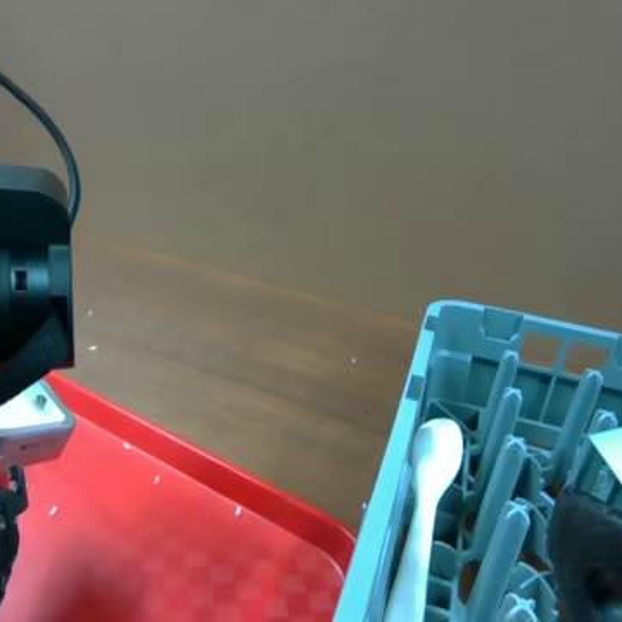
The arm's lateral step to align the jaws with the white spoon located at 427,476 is 7.8 centimeters right.
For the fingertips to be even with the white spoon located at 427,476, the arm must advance 17.0 centimeters.
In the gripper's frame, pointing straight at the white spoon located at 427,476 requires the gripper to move down.
